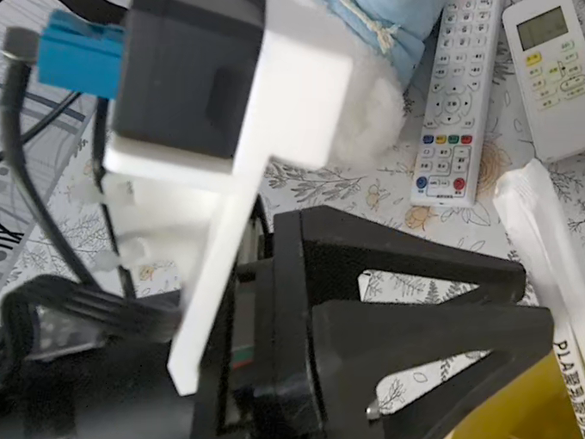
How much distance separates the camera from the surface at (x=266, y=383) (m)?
It's 0.155 m away.
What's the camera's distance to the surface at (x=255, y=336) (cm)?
Depth: 16.7 cm.
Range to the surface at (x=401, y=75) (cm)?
The surface at (x=401, y=75) sits about 42.5 cm away.
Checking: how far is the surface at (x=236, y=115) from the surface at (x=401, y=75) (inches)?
Somewhere around 12.6 in.
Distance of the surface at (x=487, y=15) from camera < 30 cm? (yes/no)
no
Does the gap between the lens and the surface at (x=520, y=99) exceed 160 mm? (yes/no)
yes
